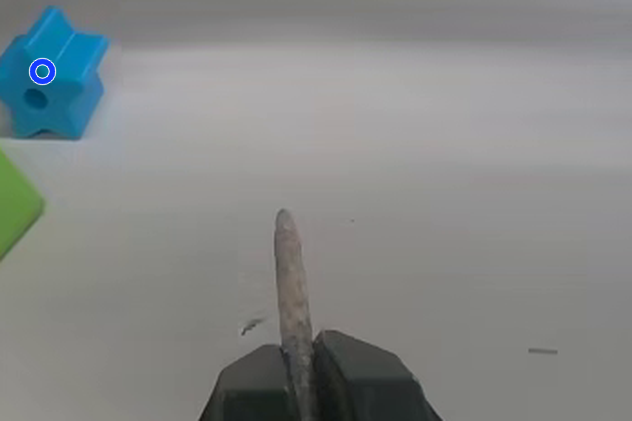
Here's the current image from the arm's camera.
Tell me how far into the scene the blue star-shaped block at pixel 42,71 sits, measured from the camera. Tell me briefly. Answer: The z-distance from the camera to the blue star-shaped block at pixel 42,71 is 21.2cm.
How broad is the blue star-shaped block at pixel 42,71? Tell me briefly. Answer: Side to side, the width of the blue star-shaped block at pixel 42,71 is about 3.2cm.
